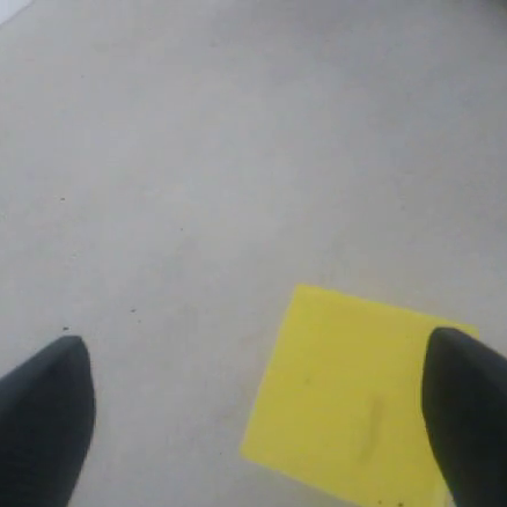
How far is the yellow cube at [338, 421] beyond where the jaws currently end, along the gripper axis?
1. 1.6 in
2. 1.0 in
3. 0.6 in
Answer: 1.
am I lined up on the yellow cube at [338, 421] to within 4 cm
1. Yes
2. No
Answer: 2.
